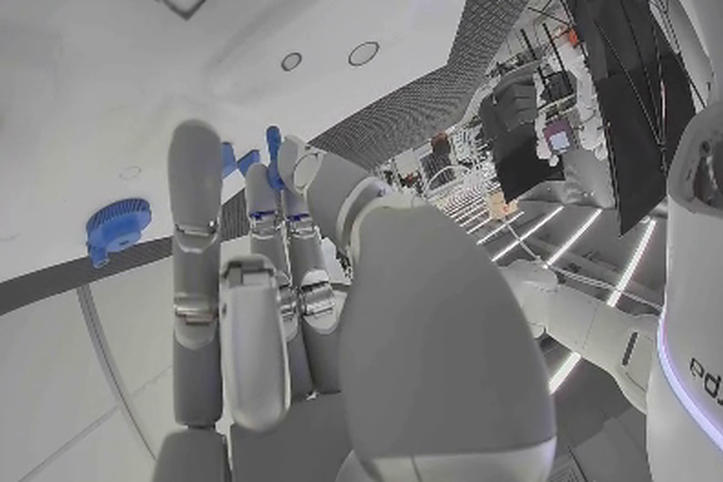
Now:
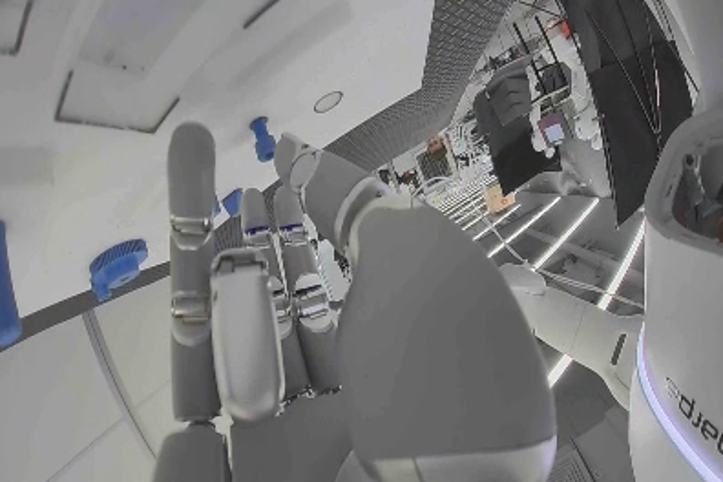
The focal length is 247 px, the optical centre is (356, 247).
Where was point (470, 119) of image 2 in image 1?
[475, 125]
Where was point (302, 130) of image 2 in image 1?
[329, 89]
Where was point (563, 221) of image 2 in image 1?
[564, 231]
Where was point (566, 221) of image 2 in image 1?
[568, 231]
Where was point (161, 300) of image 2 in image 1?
[162, 282]
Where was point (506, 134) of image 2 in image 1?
[511, 140]
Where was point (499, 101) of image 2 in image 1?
[505, 106]
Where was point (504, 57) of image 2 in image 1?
[512, 63]
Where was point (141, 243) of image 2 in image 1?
[145, 204]
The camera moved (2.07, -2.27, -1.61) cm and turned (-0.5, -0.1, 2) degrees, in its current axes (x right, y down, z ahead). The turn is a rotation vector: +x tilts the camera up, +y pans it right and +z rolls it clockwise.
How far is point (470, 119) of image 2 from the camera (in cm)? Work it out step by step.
In image 1: (475, 125)
Lens distortion: too large to triangulate
Depth by eye ≈ 266.2 cm
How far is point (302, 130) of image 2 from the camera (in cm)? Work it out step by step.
In image 1: (329, 89)
Lens distortion: too large to triangulate
Depth by eye ≈ 18.1 cm
